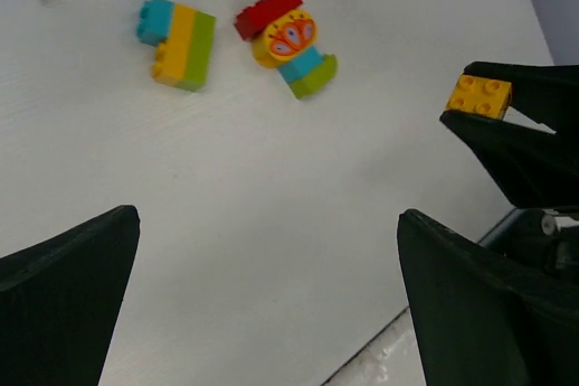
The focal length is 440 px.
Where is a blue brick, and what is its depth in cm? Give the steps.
Location: (157, 11)
Endpoints: (140, 18), (169, 24)
Apparent size = √((169 − 140)² + (24 − 18)²) = 30 px
Real size ≈ 2.6 cm
Distance from the camera = focal length × real size / apparent size = 440 × 2.6 / 30 = 38.1 cm
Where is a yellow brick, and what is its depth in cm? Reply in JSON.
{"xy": [477, 95], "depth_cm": 26.4}
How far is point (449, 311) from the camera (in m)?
0.10
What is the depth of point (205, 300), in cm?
39.7
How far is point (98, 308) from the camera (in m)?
0.12
